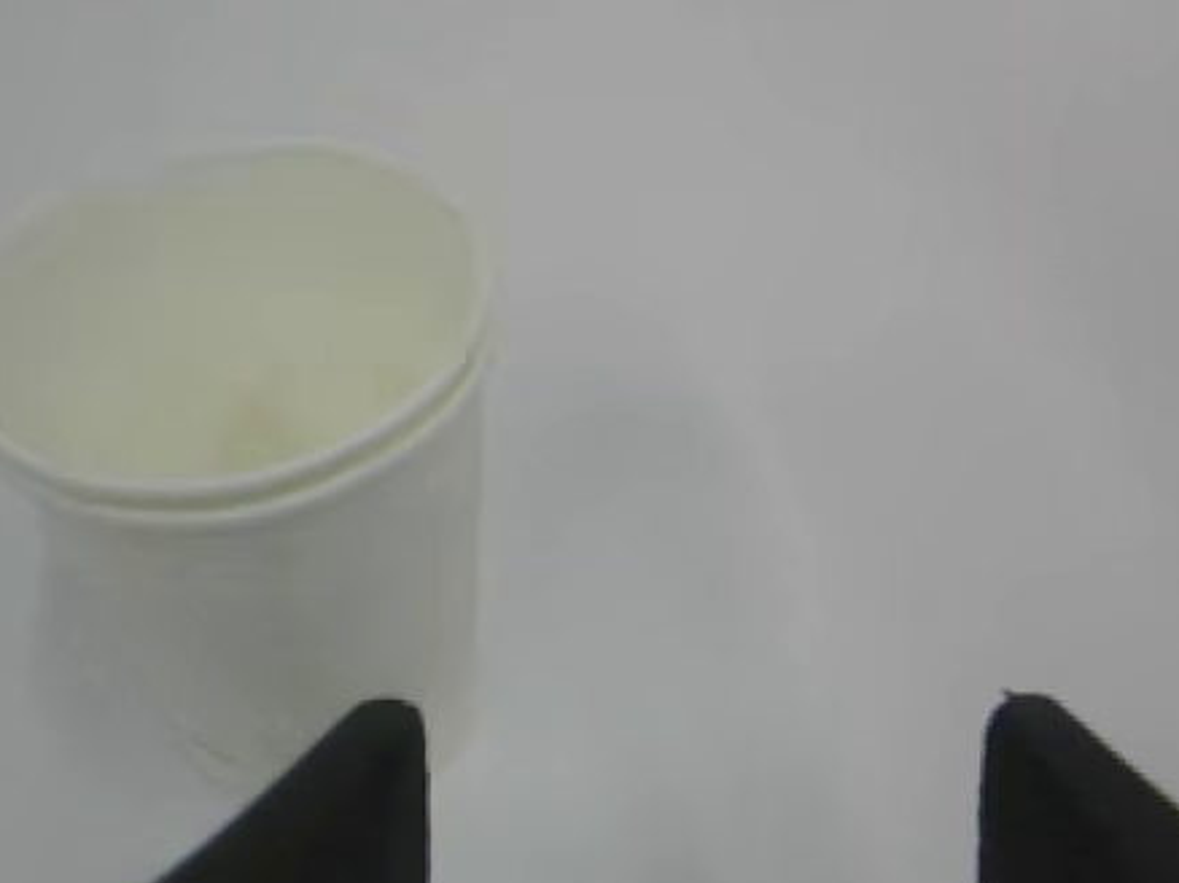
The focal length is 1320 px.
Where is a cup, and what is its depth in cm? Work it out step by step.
Position in the image: (224, 356)
Endpoints: (224, 154), (224, 776)
Size in pixels = 776 - 154 = 622 px
Real size ≈ 9.4 cm
Distance = focal length · real size / size in pixels = 1320 · 9.4 / 622 = 19.9 cm
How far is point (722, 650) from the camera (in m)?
0.240
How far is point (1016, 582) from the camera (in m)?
0.254
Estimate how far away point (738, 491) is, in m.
0.269
